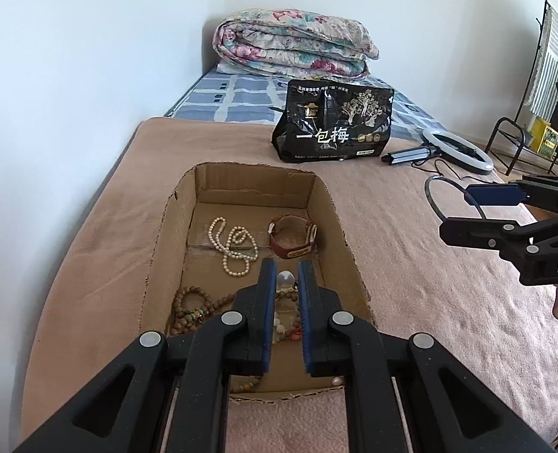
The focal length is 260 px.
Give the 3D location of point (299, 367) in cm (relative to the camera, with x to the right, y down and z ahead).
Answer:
(1.8, 12.7, 21.1)

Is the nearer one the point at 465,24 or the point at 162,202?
the point at 162,202

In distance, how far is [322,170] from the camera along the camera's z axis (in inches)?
18.03

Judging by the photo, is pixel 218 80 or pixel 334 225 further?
pixel 218 80

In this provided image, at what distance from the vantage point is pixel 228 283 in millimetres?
268

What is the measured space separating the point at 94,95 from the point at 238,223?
0.305 m

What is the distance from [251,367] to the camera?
0.224 feet

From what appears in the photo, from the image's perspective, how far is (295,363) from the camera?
8.41 inches

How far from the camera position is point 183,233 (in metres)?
0.288

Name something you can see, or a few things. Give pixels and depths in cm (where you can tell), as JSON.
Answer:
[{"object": "white pearl necklace", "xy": [233, 245]}, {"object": "open cardboard box", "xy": [337, 225], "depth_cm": 27.1}, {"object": "clothes rack", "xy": [539, 38]}, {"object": "black snack bag", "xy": [333, 127], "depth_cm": 44.9}, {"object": "small pearl earring", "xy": [285, 279]}, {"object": "pink-brown blanket", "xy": [412, 263], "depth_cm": 31.8}]

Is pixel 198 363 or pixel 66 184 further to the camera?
pixel 66 184

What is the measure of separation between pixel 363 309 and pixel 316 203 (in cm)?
16.2

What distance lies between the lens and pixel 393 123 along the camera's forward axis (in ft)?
2.493

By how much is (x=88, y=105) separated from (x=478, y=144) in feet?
8.468

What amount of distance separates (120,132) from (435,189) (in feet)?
2.056

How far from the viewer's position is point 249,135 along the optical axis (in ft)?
1.694

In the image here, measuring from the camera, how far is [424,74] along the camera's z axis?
1418mm

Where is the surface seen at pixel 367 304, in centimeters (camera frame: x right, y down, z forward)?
(7.2, 6.5, 20.2)
